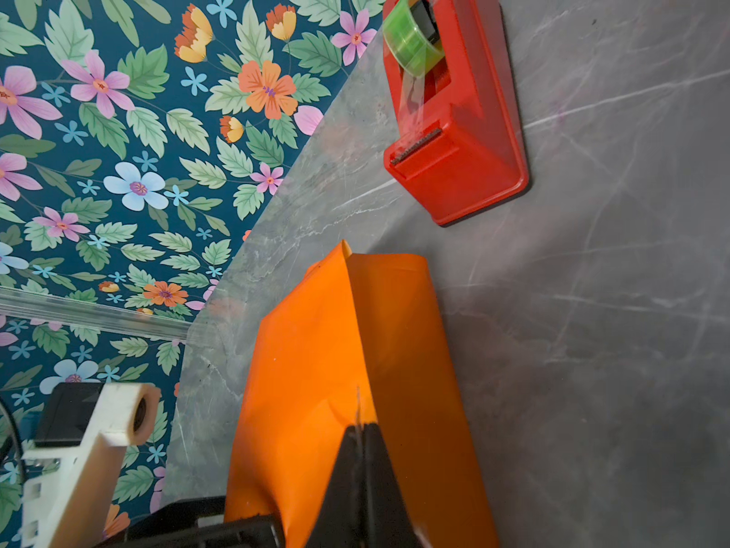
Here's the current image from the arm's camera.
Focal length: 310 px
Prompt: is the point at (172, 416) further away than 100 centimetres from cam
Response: no

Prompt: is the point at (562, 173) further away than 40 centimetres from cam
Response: no

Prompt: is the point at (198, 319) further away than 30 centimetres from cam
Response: yes

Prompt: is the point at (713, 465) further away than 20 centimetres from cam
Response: no

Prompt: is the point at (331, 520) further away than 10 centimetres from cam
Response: no

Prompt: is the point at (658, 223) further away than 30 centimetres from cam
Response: no

